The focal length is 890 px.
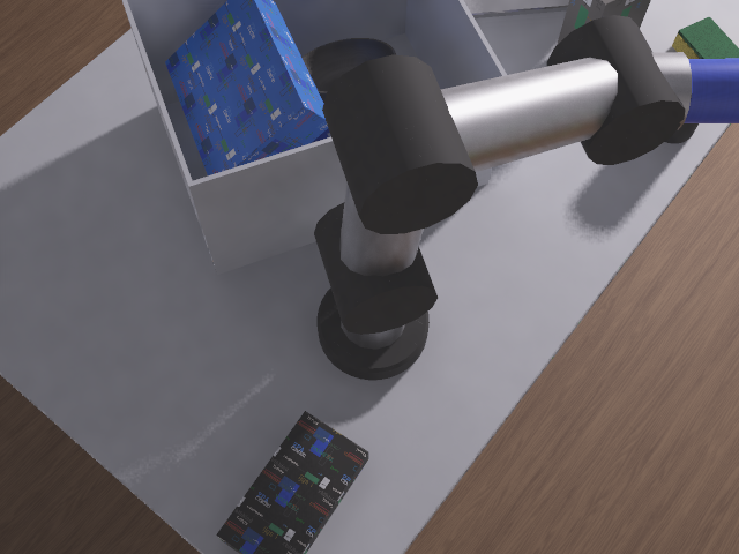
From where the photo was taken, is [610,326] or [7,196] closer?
[7,196]

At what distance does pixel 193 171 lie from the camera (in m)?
1.256

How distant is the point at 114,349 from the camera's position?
3.734ft

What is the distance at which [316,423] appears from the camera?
105.9cm

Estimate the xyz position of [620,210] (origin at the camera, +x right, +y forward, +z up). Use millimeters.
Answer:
(350, 1237, 93)

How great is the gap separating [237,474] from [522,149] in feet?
1.711

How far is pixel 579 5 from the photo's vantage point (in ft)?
4.089

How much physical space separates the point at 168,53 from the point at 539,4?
22.94 inches

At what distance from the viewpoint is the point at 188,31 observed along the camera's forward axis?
1199 mm

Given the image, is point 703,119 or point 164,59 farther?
point 164,59

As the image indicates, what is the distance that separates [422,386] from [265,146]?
0.356 m

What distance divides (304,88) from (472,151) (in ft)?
1.096

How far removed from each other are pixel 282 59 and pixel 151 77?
15.7 cm

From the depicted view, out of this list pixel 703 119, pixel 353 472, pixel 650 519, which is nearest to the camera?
pixel 703 119

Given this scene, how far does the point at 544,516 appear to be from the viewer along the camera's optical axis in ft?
6.110

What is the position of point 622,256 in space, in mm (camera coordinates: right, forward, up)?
(344, 1204, 27)

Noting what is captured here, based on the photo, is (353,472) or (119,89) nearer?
(353,472)

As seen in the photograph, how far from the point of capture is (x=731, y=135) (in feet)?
7.550

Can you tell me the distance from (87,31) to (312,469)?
181.1 centimetres

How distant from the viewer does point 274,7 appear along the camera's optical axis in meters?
1.157

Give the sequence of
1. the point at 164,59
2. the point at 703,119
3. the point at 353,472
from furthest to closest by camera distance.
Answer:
the point at 164,59 > the point at 353,472 > the point at 703,119

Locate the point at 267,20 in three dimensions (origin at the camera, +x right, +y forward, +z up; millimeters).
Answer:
(-127, 1103, 320)

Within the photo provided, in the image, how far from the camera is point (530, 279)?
1.188 metres
